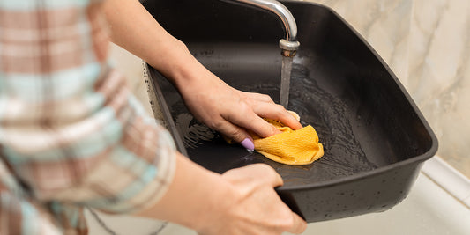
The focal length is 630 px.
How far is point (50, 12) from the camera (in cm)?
50.1
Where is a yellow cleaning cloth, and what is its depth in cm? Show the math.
Location: (290, 144)
Opposite edges: (254, 141), (322, 147)
Apparent size = √((322 - 254)² + (147 - 141)²) = 68 px
True size ≈ 9.5 cm
Distance = focal length × true size / apparent size = 630 × 9.5 / 68 = 88.0 cm
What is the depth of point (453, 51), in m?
1.05
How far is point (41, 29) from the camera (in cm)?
50.0
